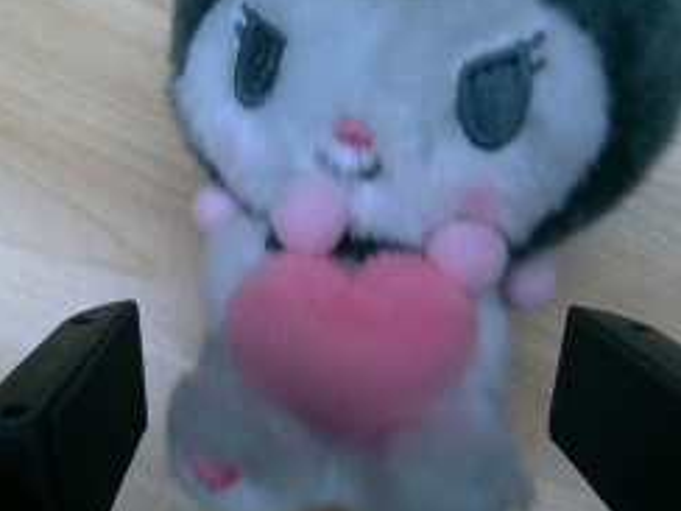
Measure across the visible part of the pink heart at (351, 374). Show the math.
Real size ≈ 2.3 cm
Edge pixels: (351, 272), (351, 439)
Size in pixels = 439 - 272 = 167 px
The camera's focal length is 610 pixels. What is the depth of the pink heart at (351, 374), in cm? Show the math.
Distance from the camera = focal length * real size / size in pixels = 610 * 2.3 / 167 = 8.4 cm
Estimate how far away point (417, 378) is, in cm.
7.9
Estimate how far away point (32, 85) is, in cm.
12.3
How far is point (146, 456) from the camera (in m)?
0.132
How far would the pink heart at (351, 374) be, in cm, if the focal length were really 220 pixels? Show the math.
Distance from the camera = focal length * real size / size in pixels = 220 * 2.3 / 167 = 3.0 cm
